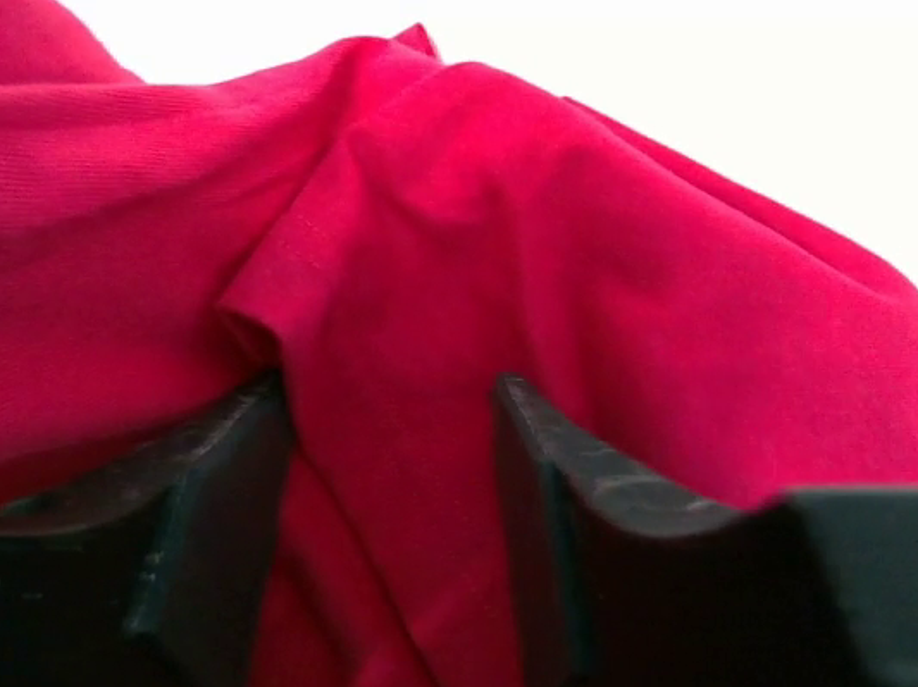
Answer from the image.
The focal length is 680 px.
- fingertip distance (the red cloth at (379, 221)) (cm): 3.7
